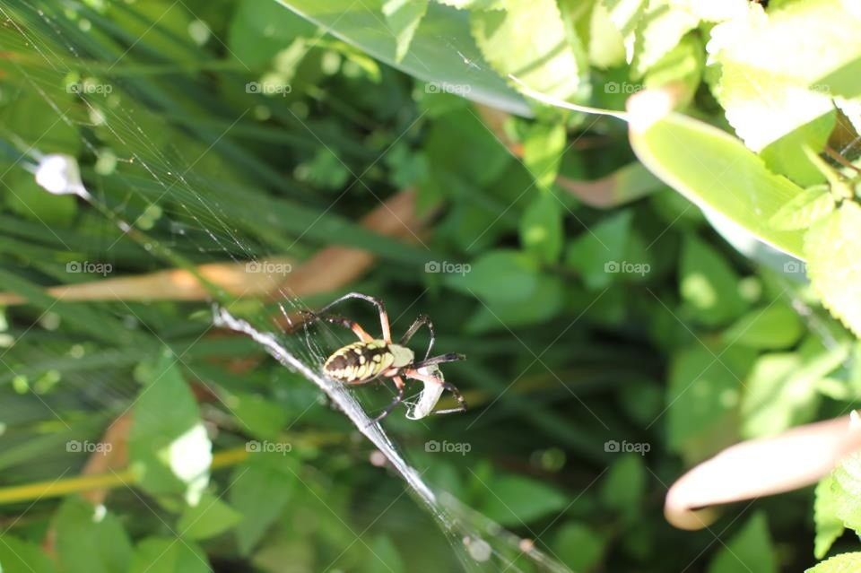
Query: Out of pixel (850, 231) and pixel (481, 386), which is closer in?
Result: Closer: pixel (850, 231)
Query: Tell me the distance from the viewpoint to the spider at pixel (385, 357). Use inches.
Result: 12.9 in.
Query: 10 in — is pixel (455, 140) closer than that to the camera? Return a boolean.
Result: False
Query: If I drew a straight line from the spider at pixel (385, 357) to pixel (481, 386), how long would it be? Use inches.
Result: About 5.6 in apart.
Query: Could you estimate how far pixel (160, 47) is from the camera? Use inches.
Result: That's 17.7 in.
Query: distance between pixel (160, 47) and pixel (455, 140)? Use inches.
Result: Best guess: 4.5 in.
